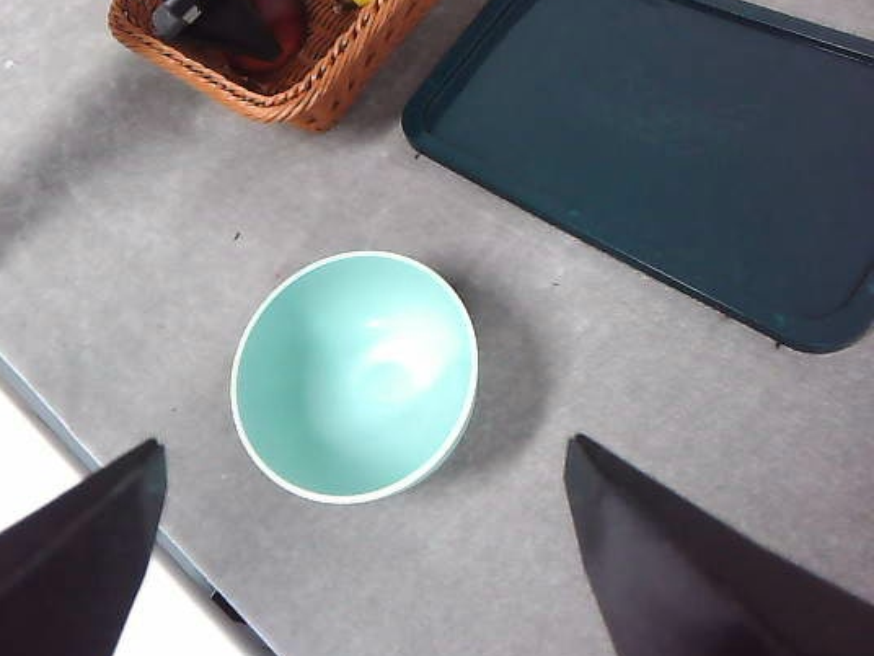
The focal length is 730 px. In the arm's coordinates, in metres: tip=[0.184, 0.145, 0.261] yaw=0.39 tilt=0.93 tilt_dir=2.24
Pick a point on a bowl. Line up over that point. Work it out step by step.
Bowl: pixel (356, 372)
Where the gripper would land: (554, 607)
Offset right in the picture ≈ -0.086 m
Offset up in the picture ≈ 0.114 m
Picture right, in the arm's axes = (cos(yaw), sin(yaw)) = (cos(0.39), sin(0.39)) = (0.925, 0.380)
Picture up, in the arm's axes = (-sin(yaw), cos(yaw)) = (-0.380, 0.925)
Move = offset right * picture right + offset up * picture up = -0.086 * (0.925, 0.380) + 0.114 * (-0.380, 0.925) = (-0.123, 0.073) m
Goal = tip + move = (0.184, 0.145) + (-0.123, 0.073) = (0.061, 0.218) m
Length of the move = sqrt((-0.123)^2 + 0.073^2) = 0.143 m
Already lined up (within 0.02 m)? 0.143 >= 0.02, so no
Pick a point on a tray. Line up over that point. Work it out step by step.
Tray: pixel (646, 141)
Where the gripper would land: (554, 607)
Offset right in the picture ≈ 0.077 m
Offset up in the picture ≈ 0.227 m
Picture right, in the arm's axes = (cos(yaw), sin(yaw)) = (cos(0.39), sin(0.39)) = (0.925, 0.380)
Picture up, in the arm's axes = (-sin(yaw), cos(yaw)) = (-0.380, 0.925)
Move = offset right * picture right + offset up * picture up = 0.077 * (0.925, 0.380) + 0.227 * (-0.380, 0.925) = (-0.015, 0.239) m
Goal = tip + move = (0.184, 0.145) + (-0.015, 0.239) = (0.169, 0.384) m
Length of the move = sqrt((-0.015)^2 + 0.239^2) = 0.239 m
Already lined up (within 0.02 m)? 0.239 >= 0.02, so no
